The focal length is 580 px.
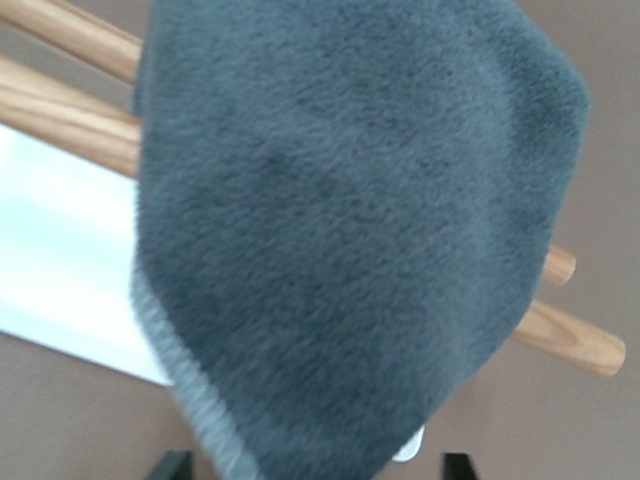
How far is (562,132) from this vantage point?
14.1cm

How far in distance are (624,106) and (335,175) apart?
1.258 ft

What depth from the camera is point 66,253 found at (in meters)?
0.249

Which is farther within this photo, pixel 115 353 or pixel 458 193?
pixel 115 353

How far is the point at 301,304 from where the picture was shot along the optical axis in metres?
0.109

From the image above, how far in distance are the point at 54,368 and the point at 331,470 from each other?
0.170 m

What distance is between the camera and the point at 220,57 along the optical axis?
12.3cm

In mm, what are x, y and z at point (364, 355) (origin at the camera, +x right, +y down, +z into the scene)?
(9, 22, 110)

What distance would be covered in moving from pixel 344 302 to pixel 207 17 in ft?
0.223

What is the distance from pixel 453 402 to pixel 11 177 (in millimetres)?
231

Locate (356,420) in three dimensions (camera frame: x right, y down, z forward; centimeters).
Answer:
(0.7, 3.4, 10.7)

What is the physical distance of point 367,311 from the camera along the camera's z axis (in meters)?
0.112

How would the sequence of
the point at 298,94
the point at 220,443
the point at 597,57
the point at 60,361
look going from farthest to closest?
the point at 597,57
the point at 60,361
the point at 298,94
the point at 220,443

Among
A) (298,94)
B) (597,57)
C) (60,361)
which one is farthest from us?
(597,57)

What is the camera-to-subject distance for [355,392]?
0.108m

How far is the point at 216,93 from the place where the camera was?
12.0 centimetres

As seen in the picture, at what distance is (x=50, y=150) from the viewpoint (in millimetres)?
260

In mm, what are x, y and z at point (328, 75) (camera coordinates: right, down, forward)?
(2, -35, 124)

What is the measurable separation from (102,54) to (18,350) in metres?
0.127

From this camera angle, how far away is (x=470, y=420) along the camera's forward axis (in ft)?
0.963

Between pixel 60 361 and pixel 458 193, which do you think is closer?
pixel 458 193

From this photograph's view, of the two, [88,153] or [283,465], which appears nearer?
[283,465]

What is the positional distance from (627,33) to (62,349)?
1.495ft
